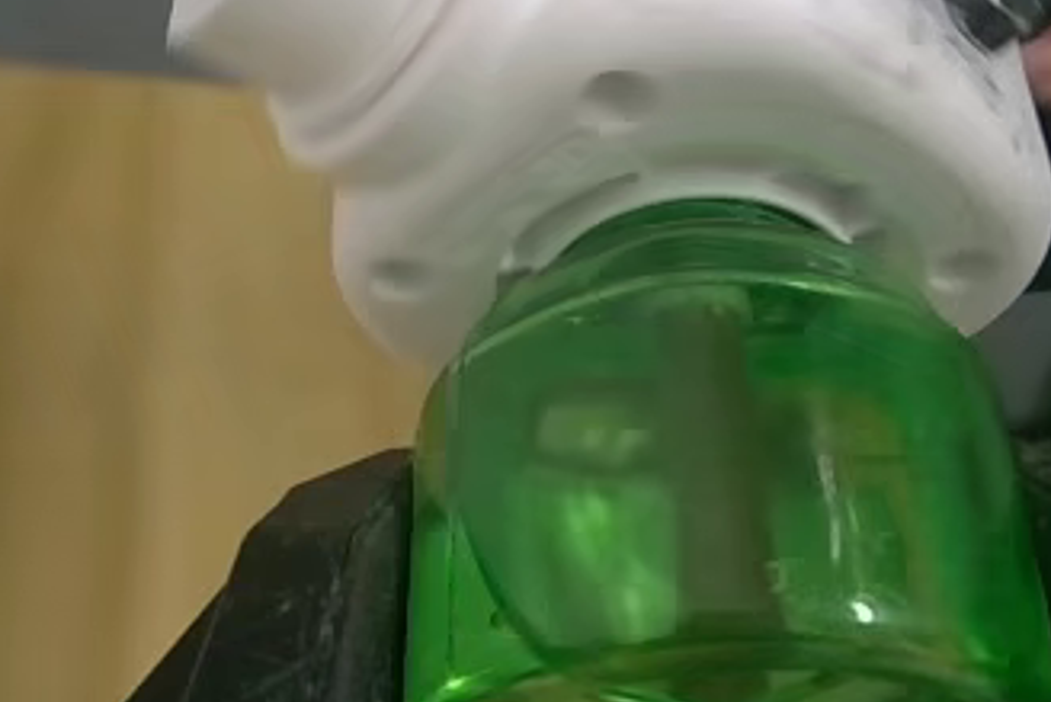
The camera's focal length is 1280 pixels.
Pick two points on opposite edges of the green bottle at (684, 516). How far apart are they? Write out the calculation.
True size: about 3.8 cm
Endpoints: (418, 516), (1023, 516)
Apparent size = 1023 - 418 = 605 px
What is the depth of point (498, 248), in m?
0.097
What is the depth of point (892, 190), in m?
0.091
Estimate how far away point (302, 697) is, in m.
0.064
